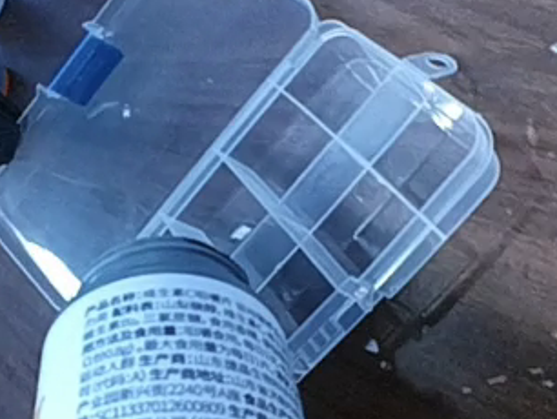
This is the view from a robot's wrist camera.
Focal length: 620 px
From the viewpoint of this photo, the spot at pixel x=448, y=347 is fourteen centimetres away.
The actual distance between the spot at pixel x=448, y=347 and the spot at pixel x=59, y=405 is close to nine centimetres.
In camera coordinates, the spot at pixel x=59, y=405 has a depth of nine centimetres.
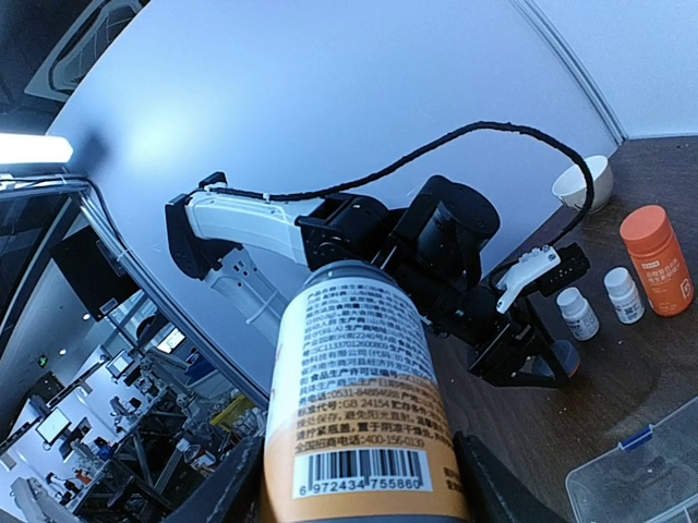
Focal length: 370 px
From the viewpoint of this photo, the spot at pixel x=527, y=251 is sixty-three centimetres away.
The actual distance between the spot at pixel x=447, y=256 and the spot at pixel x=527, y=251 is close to forty-three centimetres.
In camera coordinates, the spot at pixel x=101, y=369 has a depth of three hundred forty centimetres.
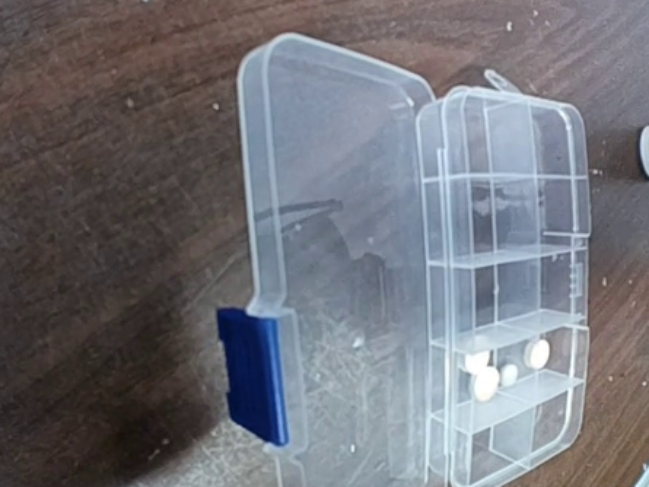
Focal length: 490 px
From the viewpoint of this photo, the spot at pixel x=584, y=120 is nineteen centimetres away.
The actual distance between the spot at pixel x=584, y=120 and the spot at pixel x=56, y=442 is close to twenty-two centimetres.
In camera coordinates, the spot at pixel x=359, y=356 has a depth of thirteen centimetres.
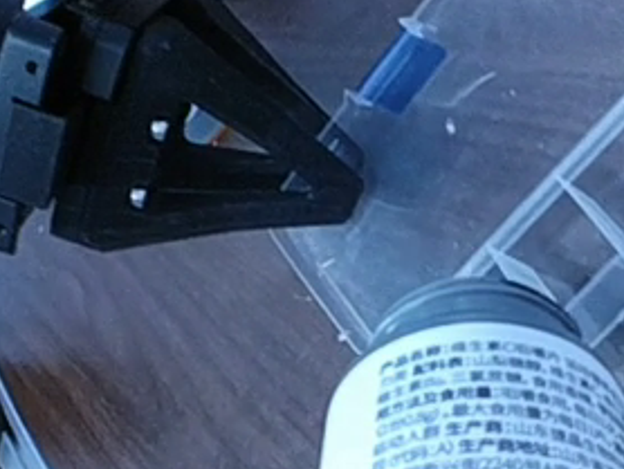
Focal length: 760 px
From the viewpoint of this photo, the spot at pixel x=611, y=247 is eighteen centimetres away.
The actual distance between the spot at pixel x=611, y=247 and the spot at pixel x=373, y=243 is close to nine centimetres.
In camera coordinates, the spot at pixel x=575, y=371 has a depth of ten centimetres.
